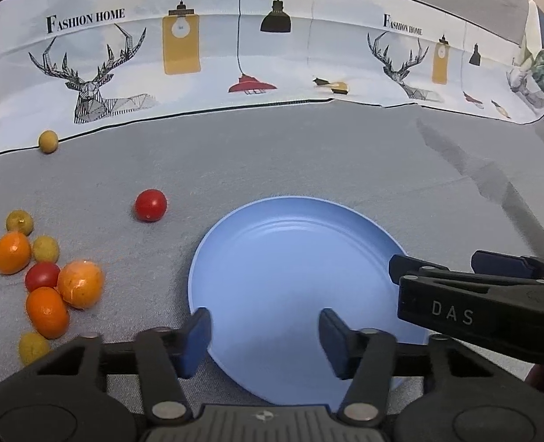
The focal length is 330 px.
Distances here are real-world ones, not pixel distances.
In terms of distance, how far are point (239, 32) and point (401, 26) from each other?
365 millimetres

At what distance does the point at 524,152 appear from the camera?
1.981 feet

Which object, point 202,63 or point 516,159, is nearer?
point 202,63

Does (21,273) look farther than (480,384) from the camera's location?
Yes

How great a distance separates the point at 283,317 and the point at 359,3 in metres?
0.596

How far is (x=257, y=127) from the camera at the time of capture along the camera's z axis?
0.422 m

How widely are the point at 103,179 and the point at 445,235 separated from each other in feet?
1.302

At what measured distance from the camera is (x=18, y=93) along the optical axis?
373mm

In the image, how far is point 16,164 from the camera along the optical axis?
305mm

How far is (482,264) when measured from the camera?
20.7 centimetres

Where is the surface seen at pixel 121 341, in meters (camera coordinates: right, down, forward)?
(-0.113, 0.089, 0.215)

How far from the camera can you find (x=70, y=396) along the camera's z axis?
5.5 cm

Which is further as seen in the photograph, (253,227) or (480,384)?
(253,227)

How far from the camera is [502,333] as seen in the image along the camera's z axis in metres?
0.089

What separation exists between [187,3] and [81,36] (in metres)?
0.175

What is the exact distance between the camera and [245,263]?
0.276 m

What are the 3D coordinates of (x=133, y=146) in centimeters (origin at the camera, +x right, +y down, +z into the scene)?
(-16.5, -9.0, 35.8)

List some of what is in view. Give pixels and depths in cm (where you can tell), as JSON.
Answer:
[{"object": "blue plate", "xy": [297, 259], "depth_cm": 29.1}, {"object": "printed cloth band", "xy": [232, 53]}]
